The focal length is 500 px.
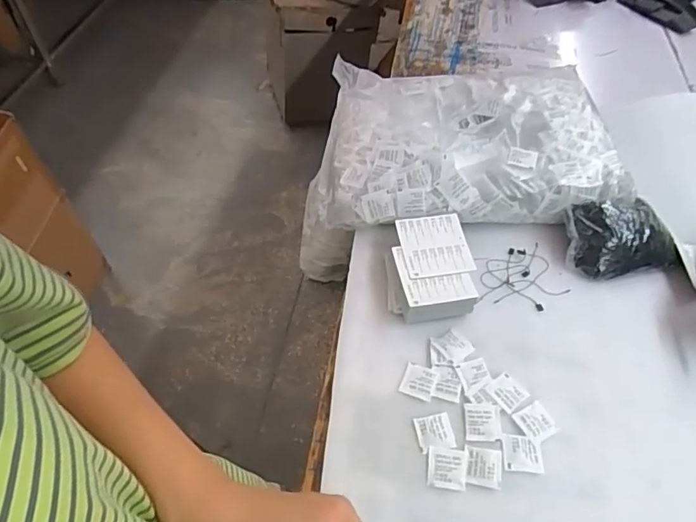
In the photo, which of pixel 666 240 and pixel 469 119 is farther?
pixel 469 119

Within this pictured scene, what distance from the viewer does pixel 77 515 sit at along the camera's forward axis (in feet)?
0.642

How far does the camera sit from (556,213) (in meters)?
0.722

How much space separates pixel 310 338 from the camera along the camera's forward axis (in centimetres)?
154.5

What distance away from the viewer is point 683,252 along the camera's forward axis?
0.725 metres

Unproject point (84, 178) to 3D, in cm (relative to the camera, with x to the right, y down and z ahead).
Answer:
(-108.7, -33.8, 205.7)

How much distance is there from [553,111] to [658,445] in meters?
0.513

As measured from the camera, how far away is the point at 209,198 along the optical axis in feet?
6.647

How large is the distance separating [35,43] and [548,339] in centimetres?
262.9

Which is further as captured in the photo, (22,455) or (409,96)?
(409,96)

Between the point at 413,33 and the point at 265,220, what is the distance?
90.3cm

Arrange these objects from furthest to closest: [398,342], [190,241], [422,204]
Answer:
[190,241] > [422,204] > [398,342]

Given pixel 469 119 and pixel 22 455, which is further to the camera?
pixel 469 119

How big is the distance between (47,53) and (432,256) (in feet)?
8.009

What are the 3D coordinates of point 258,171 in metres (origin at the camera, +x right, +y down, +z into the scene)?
(-0.374, -0.373, 2.087)

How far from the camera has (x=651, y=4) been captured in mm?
1208

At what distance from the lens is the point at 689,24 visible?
3.817ft

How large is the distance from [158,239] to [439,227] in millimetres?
1348

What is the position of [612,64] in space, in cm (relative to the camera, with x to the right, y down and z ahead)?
(57.8, -42.8, 108.7)

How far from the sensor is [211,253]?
5.615 feet

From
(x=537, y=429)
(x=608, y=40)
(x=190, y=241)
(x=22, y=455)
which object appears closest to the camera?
(x=22, y=455)

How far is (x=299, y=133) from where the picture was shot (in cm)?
214.2

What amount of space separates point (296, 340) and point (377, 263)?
2.885 ft
